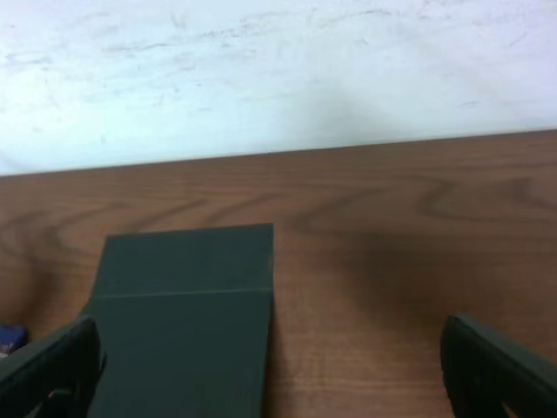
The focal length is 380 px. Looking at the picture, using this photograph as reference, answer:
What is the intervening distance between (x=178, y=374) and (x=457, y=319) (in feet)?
0.89

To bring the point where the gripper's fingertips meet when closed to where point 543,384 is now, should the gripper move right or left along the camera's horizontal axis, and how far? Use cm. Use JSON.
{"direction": "right", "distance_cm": 4.8}

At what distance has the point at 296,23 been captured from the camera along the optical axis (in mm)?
378

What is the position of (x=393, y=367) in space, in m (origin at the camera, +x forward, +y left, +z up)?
(0.325, -0.099, -0.136)

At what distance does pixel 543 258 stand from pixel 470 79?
20.3cm

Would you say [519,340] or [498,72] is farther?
[498,72]

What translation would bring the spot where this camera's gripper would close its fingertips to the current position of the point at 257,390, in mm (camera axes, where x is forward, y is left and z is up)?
(188, 13, -103)

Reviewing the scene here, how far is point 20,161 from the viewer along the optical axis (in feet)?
1.76

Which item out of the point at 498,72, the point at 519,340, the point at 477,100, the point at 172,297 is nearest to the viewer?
the point at 519,340

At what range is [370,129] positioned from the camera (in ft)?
1.57

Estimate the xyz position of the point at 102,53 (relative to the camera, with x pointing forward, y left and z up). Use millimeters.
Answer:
(404, 194, 171)

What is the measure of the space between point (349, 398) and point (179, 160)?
1.198 ft

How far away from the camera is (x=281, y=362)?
0.34 meters

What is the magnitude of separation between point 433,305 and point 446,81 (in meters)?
0.25

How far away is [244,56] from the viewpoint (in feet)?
1.33

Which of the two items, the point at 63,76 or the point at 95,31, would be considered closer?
the point at 95,31

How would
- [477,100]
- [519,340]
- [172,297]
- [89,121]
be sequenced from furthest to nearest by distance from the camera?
[89,121]
[477,100]
[172,297]
[519,340]

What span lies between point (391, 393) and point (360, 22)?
34.4 cm

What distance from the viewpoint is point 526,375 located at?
2.62 inches

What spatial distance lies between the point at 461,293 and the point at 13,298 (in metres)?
0.47

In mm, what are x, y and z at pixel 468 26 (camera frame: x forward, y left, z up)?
(377, -188, 182)

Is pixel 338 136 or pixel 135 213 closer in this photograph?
pixel 135 213

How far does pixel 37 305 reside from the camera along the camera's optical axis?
405 mm

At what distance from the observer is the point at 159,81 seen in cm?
43.1

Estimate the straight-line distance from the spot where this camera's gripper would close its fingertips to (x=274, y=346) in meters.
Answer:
0.27

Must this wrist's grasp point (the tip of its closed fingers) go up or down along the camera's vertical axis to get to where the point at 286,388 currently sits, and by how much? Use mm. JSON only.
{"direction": "down", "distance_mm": 121}

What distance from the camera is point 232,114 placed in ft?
1.53
